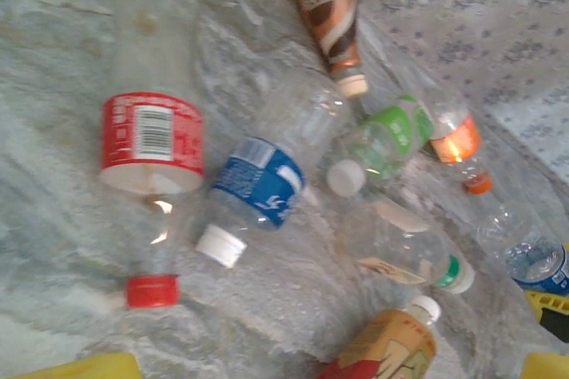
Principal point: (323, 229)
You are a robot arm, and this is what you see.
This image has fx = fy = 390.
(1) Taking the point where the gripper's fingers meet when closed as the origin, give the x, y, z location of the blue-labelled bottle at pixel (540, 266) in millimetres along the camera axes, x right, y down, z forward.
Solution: (238, 5, 334)
